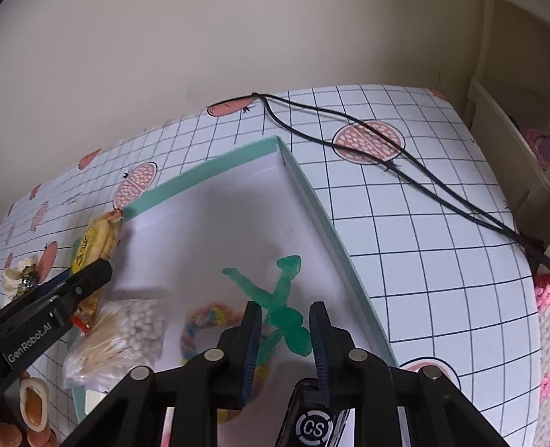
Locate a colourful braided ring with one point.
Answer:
(202,322)

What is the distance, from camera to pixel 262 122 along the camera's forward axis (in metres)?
0.26

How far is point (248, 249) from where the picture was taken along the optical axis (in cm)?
17.4

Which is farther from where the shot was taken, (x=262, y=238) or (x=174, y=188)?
(x=174, y=188)

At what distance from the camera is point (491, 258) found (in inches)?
5.01

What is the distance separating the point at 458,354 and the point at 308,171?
17.7 cm

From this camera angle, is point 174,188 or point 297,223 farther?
point 174,188

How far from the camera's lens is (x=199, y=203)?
20.7cm

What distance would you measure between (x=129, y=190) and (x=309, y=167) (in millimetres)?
208

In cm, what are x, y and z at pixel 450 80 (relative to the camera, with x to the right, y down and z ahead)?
(26.2, -22.5, 25.9)

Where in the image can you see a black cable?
[419,169]

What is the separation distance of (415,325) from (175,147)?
299 mm

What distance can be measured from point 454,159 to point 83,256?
1.066 feet

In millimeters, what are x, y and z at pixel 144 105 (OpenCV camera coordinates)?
(-213, -197, 333)

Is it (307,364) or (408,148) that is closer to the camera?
(307,364)

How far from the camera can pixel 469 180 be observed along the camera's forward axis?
6.43 inches

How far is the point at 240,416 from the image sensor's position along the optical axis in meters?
0.12

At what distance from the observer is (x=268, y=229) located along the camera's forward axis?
178 mm

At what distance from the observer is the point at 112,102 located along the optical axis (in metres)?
0.32
